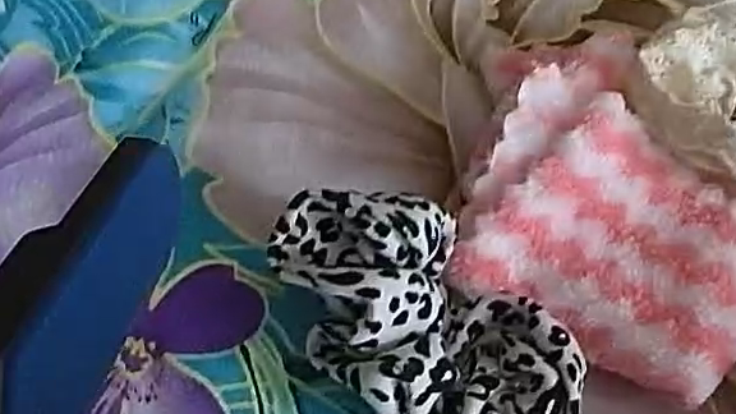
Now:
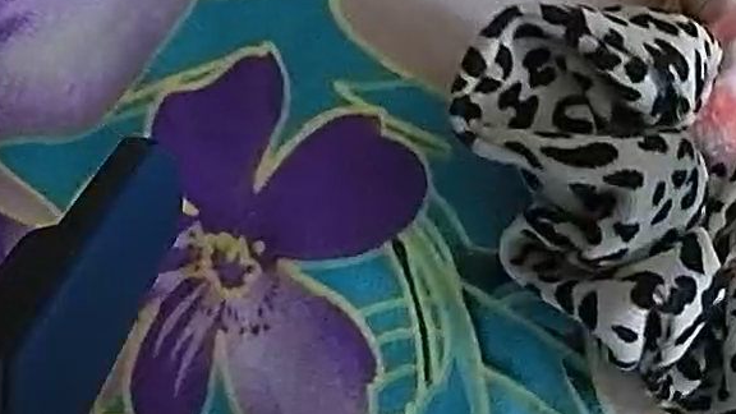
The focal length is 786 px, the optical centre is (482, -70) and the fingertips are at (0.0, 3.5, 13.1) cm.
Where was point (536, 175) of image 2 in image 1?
[320, 293]
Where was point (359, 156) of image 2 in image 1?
[219, 291]
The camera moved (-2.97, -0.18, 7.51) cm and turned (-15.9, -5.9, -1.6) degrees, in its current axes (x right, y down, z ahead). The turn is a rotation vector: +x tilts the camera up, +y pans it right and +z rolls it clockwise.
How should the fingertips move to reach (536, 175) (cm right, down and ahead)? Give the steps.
In image 1: (320, 293)
Lens distortion: too large to triangulate
Depth ≈ 11.3 cm
Right of the camera ≈ 0.8 cm
Down from the camera ≈ 3.7 cm
Offset = (right, down, depth) - fingertips = (0.8, 3.7, 11.3) - (0.0, 3.5, 13.1) = (0.8, 0.2, -1.8) cm
Between the fingers? yes
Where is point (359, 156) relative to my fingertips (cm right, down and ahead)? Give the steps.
In image 1: (219, 291)
Lens distortion: too large to triangulate
Depth ≈ 14.0 cm
Right of the camera ≈ -2.3 cm
Down from the camera ≈ 4.2 cm
Offset = (right, down, depth) - fingertips = (-2.3, 4.2, 14.0) - (0.0, 3.5, 13.1) = (-2.3, 0.7, 0.9) cm
Between the fingers? maybe
